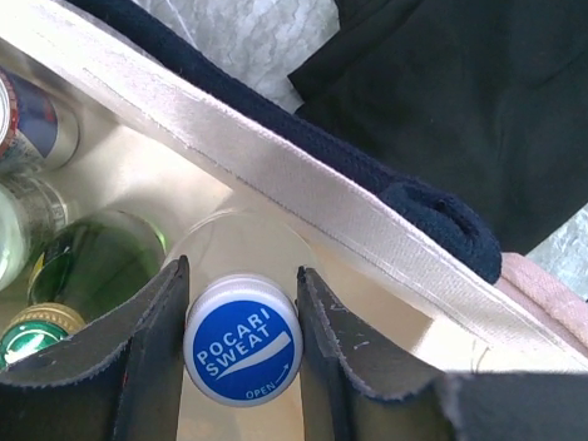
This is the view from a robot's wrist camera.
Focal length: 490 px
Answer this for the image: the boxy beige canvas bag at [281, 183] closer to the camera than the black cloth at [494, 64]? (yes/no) Yes.
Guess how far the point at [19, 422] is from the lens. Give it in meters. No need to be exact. 0.05m.
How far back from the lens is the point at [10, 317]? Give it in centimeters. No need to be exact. 26cm.
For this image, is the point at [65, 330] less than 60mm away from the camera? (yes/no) No.
